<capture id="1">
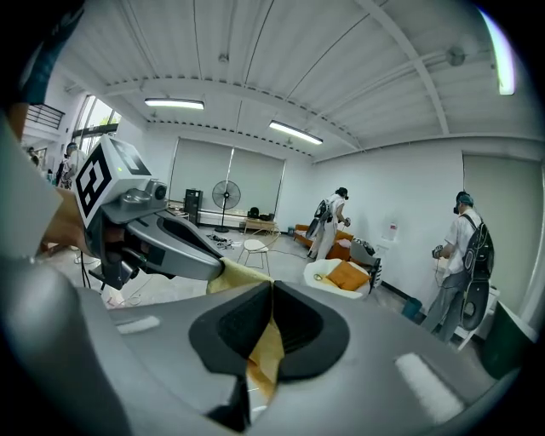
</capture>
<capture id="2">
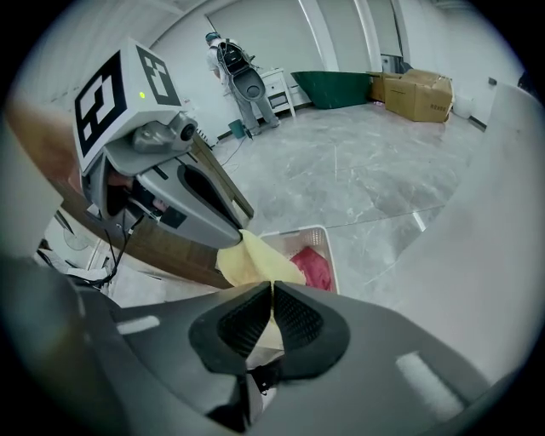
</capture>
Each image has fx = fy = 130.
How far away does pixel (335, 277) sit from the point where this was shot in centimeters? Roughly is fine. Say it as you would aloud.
Thirty-two centimetres.

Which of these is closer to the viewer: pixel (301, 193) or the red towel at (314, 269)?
The red towel at (314, 269).

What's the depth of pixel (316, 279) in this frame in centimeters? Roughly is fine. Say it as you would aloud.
Forty-four centimetres.

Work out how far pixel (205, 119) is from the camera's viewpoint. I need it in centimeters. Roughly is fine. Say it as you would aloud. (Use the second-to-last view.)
Two hundred seventy-two centimetres.

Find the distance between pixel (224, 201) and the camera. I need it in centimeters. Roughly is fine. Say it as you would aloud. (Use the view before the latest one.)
Three hundred seventy-two centimetres.

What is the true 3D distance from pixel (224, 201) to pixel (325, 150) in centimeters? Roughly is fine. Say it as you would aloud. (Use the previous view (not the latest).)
Three hundred forty-four centimetres.

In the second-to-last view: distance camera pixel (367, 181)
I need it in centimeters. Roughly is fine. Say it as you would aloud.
Two hundred fifty centimetres.

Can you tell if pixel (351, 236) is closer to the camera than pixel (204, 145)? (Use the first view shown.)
Yes.

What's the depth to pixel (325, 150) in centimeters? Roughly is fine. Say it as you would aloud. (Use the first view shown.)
Three hundred fifty-seven centimetres.

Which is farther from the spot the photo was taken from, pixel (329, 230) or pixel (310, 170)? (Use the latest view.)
Pixel (310, 170).

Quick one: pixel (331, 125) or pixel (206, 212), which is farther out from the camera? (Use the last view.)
Pixel (331, 125).

